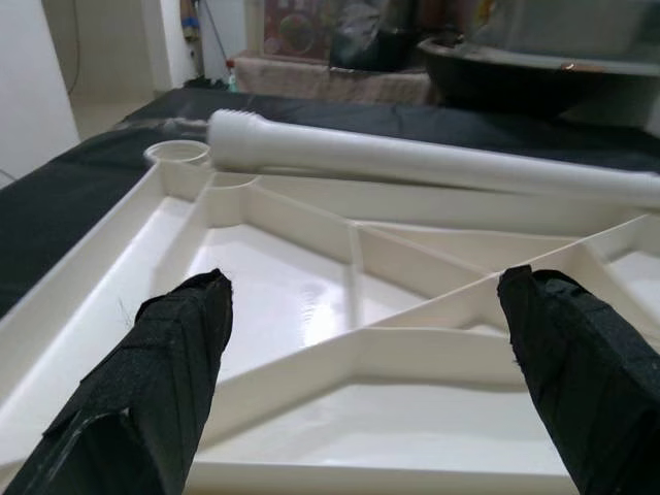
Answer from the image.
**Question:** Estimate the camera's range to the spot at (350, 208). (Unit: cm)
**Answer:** The depth is 31.8 cm.

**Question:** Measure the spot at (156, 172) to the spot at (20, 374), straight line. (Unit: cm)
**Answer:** I get 17.6 cm.

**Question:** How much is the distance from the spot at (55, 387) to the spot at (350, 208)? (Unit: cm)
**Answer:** Close to 21.3 cm.

